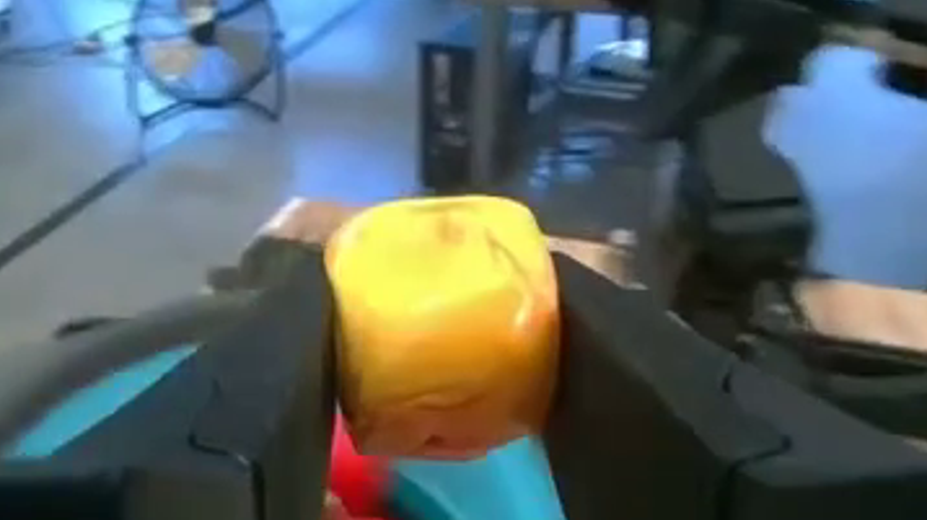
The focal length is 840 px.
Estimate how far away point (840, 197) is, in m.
2.485
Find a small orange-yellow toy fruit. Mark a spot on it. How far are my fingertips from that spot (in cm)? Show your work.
Where the fingertips would meet: pixel (445, 289), depth ≈ 11.0 cm
Small orange-yellow toy fruit: pixel (436, 324), depth ≈ 8.5 cm
Ahead = object depth - fingertip depth = 8.5 - 11.0 = -2.5 cm
Right of the fingertips ≈ -0.3 cm
Down from the fingertips ≈ -0.1 cm
Straight-line distance = √(ahead² + right² + down²) = √((-2.5)² + (-0.3)² + (-0.1)²) = 2.5 cm
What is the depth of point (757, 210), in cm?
52.8
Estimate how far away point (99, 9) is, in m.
4.503
